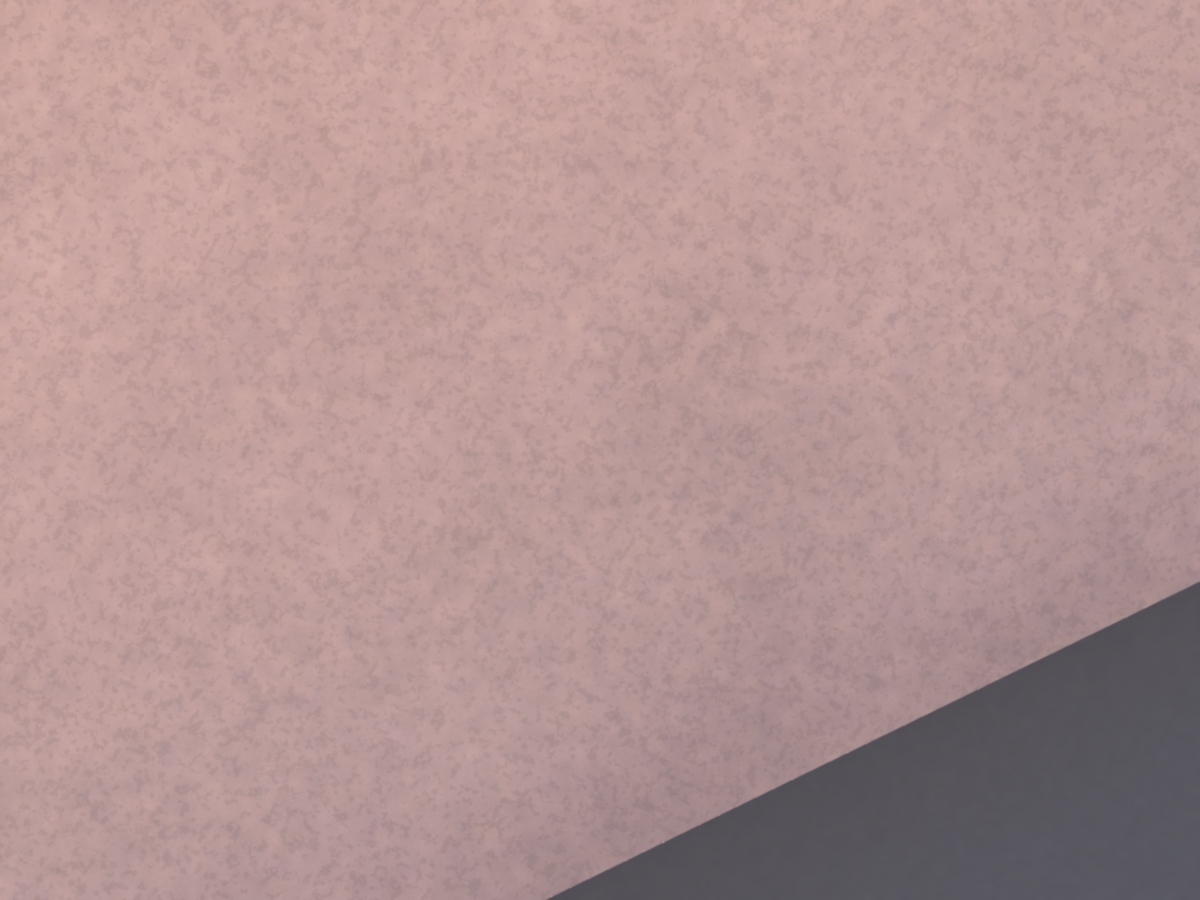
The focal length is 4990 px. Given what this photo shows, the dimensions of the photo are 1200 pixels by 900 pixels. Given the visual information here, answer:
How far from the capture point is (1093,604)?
2.962 ft

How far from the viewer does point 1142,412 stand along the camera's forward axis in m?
0.893

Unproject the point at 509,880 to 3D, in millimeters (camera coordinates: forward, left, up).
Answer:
(901, 16, -78)

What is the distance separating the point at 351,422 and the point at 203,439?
2.6cm

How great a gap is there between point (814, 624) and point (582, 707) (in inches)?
1.74

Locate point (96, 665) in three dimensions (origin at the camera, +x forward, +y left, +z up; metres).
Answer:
(0.876, 0.088, -0.038)

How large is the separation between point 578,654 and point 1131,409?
108mm

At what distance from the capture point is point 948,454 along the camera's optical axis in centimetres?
89.0

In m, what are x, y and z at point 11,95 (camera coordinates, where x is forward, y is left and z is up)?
(0.843, 0.099, 0.060)

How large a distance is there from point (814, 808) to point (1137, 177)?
126 mm

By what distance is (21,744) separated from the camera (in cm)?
87.8

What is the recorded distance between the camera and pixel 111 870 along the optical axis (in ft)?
2.913

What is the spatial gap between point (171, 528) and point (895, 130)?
0.473ft

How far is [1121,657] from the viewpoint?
891 mm

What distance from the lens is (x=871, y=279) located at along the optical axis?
34.54 inches

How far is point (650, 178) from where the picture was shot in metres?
0.865

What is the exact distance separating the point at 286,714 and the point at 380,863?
0.111ft

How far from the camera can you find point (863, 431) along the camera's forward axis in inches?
34.87
